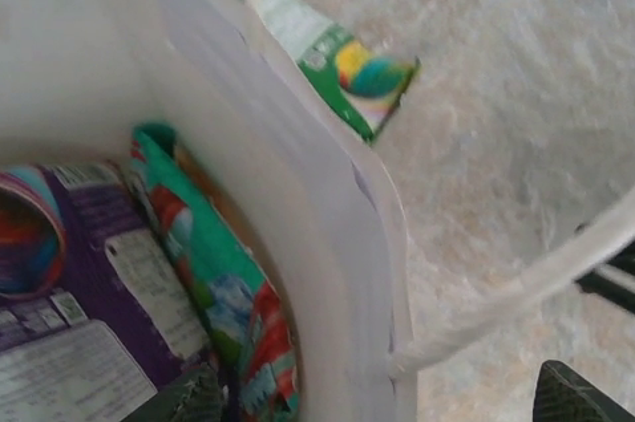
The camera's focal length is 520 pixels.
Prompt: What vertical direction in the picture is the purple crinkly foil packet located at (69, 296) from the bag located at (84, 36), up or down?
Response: Down

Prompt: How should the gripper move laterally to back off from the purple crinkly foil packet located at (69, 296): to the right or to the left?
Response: Right

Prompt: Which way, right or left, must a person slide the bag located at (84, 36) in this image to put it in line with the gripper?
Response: Right

